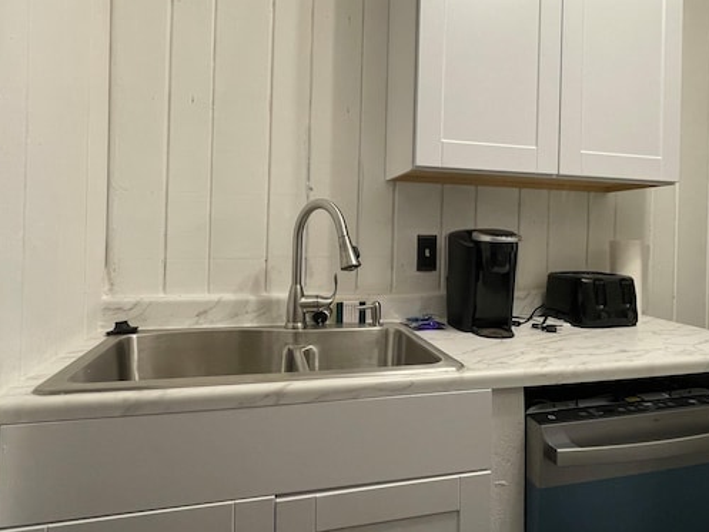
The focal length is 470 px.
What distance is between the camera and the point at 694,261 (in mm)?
1750

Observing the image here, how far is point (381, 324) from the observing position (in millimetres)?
1434

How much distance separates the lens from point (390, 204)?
152 cm

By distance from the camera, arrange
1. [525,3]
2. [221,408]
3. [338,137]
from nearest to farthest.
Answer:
1. [221,408]
2. [525,3]
3. [338,137]

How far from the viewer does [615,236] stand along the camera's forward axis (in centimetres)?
168

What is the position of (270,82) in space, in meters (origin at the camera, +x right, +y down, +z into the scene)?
(-0.26, -0.57, 1.43)

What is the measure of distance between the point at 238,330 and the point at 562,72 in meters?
1.17

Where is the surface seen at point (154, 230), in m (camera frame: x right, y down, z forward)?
(-0.57, -0.11, 1.39)

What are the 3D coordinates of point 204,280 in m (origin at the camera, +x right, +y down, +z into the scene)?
(-0.44, 0.04, 1.42)

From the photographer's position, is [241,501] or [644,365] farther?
[644,365]

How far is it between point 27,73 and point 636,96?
1.50m

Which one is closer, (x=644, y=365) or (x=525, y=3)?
(x=644, y=365)

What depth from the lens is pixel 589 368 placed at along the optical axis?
3.22 ft

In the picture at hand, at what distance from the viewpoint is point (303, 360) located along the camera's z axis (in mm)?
1204

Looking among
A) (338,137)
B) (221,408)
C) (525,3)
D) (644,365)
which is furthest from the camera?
(338,137)

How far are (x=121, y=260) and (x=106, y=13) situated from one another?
0.68 metres

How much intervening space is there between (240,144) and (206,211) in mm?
225

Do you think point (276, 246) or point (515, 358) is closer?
point (515, 358)

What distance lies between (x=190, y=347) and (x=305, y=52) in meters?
0.94

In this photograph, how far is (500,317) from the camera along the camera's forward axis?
133 cm

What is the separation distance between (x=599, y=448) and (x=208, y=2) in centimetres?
154

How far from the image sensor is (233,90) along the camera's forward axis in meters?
1.40

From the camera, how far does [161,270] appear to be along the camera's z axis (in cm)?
140
